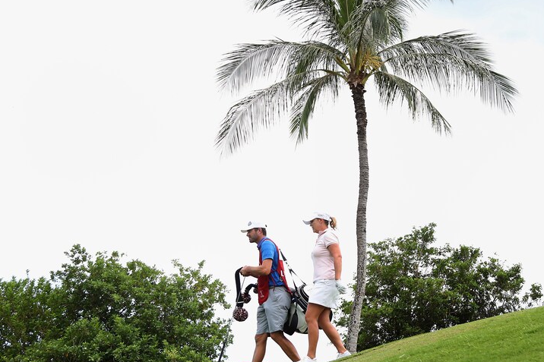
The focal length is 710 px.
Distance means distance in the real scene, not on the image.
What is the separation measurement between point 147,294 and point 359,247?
24.4 feet

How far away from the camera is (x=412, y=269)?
101 ft

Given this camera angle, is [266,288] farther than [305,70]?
No

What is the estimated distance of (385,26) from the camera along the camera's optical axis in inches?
698

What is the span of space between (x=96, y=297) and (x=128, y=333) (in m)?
2.65

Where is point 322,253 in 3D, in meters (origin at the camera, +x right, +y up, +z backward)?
(0.73, -1.05, -10.41)

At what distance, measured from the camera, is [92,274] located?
957 inches

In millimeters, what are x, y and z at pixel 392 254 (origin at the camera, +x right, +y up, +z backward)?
(5222, -3190, -31044)

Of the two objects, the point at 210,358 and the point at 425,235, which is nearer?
the point at 210,358

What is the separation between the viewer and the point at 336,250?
33.7ft

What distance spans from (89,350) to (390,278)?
13.7 m

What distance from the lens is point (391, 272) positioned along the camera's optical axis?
30.2 metres

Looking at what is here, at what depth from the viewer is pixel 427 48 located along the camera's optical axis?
20.2m

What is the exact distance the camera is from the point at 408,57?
20367 mm

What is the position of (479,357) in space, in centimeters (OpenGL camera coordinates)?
(234, -200, -811)

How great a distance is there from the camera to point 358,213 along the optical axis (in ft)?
65.9

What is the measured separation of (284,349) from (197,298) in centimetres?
1383

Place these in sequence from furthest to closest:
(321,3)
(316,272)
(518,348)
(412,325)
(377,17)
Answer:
1. (412,325)
2. (321,3)
3. (377,17)
4. (316,272)
5. (518,348)

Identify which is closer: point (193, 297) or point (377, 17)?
point (377, 17)

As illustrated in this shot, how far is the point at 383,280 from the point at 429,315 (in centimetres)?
239

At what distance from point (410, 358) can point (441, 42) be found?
43.1 feet

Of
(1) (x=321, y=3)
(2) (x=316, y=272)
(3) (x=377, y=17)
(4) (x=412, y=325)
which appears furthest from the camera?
(4) (x=412, y=325)

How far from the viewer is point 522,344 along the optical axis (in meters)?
8.24
